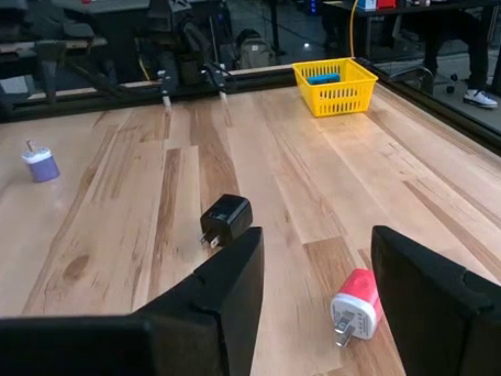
<question>Suppose two grippers wait at opposite side edges of the image. Which one, left or right, has the shorter reach to the red-and-white plug located at <355, 303>?</question>
<answer>right</answer>
<question>If the red-and-white plug located at <355, 303> tows the black plug located at <225, 219> behind it, which way is the pair heading in the image, left or right?</question>
<answer>right</answer>
<question>Treating the image as a 2D array with row 0 at the bottom, is the red-and-white plug located at <355, 303> in a lower-numbered row than the black plug located at <225, 219>?</question>
<answer>yes</answer>
<question>If a gradient fades the image to black at its bottom edge, which of the black plug located at <225, 219> or the red-and-white plug located at <355, 303> would be dimmed more?</question>
<answer>the red-and-white plug</answer>
